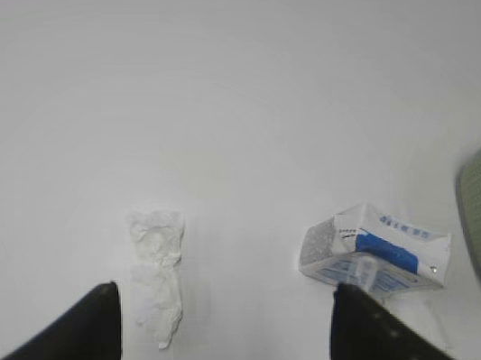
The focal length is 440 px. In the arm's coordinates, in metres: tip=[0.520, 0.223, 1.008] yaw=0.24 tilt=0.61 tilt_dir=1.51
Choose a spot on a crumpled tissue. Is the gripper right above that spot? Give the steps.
Crumpled tissue: at (158, 277)
Spot straight below the gripper: (162, 306)
Offset right in the image: about -0.004 m
Offset up in the image: about 0.022 m
Image right, in the arm's axes = (cos(yaw), sin(yaw)) = (cos(0.24), sin(0.24)) = (0.971, 0.238)
Image up, in the arm's axes = (-sin(yaw), cos(yaw)) = (-0.238, 0.971)
Move = offset right * image right + offset up * image up = -0.004 * (0.971, 0.238) + 0.022 * (-0.238, 0.971) = (-0.009, 0.020) m
Target = tip + move = (0.520, 0.223) + (-0.009, 0.020) = (0.511, 0.243) m
Length of the move = sqrt((-0.009)^2 + 0.020^2) = 0.022 m
Lined up (within 0.02 m)? 0.022 >= 0.02, so no
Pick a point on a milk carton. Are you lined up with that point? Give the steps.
Milk carton: at (374, 254)
Spot straight below the gripper: (162, 306)
Offset right in the image: about 0.121 m
Offset up in the image: about 0.033 m
Image right, in the arm's axes = (cos(yaw), sin(yaw)) = (cos(0.24), sin(0.24)) = (0.971, 0.238)
Image up, in the arm's axes = (-sin(yaw), cos(yaw)) = (-0.238, 0.971)
Move = offset right * image right + offset up * image up = 0.121 * (0.971, 0.238) + 0.033 * (-0.238, 0.971) = (0.110, 0.061) m
Target = tip + move = (0.520, 0.223) + (0.110, 0.061) = (0.630, 0.284) m
Length of the move = sqrt(0.110^2 + 0.061^2) = 0.126 m
Lined up (within 0.02 m)? 0.126 >= 0.02, so no
